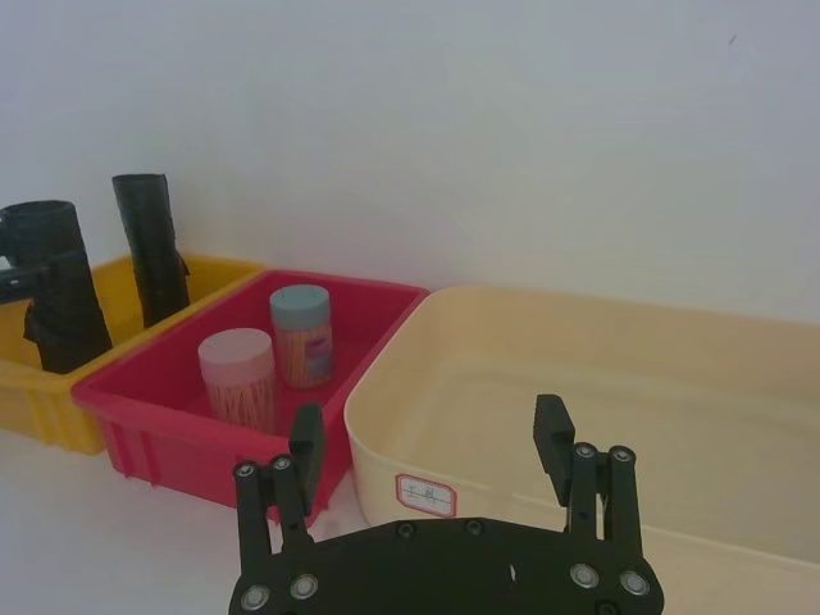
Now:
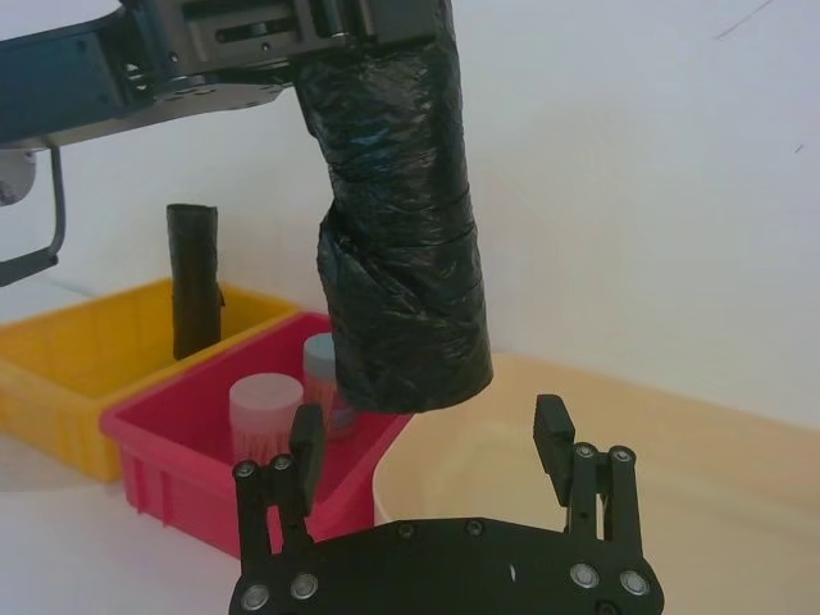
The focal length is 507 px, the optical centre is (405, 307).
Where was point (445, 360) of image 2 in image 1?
moved
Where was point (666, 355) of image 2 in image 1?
[625, 266]
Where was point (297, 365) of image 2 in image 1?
[265, 319]
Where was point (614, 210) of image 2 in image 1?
[560, 128]
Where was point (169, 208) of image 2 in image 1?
[115, 180]
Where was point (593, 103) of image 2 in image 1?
[528, 18]
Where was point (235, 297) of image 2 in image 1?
[198, 265]
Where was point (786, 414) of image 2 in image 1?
[740, 309]
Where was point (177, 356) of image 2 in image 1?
[146, 325]
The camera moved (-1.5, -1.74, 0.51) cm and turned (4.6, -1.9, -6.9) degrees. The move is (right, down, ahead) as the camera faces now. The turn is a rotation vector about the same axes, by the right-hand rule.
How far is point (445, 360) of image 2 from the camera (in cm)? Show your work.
Same point in image 1: it moved, so can't triangulate
Depth ~ 18.5 cm
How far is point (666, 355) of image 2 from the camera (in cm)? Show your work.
Same point in image 1: (625, 266)
Lens distortion: small
Corrected for the turn = (625, 266) rotated by (-4.6, 1.9, 6.9) degrees = (646, 334)
Disparity in y = 334 - 355 = -21 px
Pixels from centre = 334 - 307 = 27 px
Depth = (focal length * move down - pixels from centre * move ahead) / disparity = (507 * (-1.74) - 27 * 0.51) / (-21) = (-882.18 - 13.77) / (-21) = -895.95 / (-21) = 42.7 cm
